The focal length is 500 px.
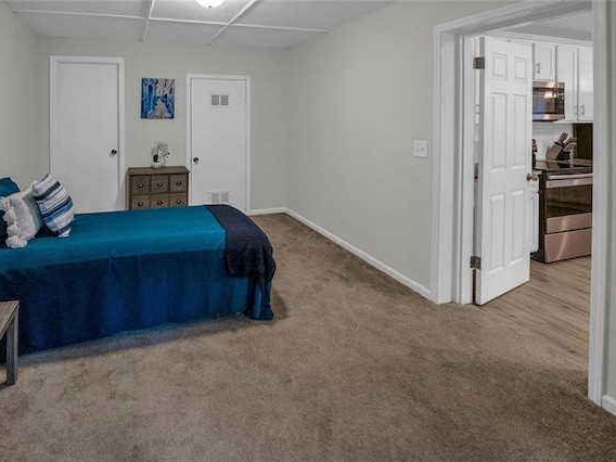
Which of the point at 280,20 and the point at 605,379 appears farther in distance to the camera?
the point at 280,20

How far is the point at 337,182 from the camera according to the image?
5259 mm

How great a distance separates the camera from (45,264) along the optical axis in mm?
2774

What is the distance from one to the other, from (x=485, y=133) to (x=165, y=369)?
2650 mm

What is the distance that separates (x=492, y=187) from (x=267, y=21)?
271cm

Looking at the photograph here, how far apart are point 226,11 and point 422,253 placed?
2.74 m

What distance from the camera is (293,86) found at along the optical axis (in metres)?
6.49

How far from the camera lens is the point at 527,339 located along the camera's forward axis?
3075mm

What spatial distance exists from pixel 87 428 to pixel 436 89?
2.93m

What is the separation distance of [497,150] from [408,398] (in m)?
2.10

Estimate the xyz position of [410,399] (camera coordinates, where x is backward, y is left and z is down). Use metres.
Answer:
(-2.39, -0.49, 0.81)

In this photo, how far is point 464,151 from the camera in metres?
3.51

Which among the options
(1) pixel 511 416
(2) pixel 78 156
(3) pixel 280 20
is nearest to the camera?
(1) pixel 511 416

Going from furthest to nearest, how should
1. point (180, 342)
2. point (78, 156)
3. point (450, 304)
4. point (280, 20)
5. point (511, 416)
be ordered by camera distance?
point (78, 156) > point (280, 20) > point (450, 304) > point (180, 342) > point (511, 416)

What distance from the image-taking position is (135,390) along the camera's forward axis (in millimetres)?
2467

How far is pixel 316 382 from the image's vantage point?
255 centimetres

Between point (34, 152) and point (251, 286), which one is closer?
point (251, 286)

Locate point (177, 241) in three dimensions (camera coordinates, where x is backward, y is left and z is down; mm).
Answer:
(-3147, 831, 66)

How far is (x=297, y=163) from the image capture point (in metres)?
6.47

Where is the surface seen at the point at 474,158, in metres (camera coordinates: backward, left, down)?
(-3.62, -1.22, -0.53)

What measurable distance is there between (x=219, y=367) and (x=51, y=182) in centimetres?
166

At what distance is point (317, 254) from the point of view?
196 inches
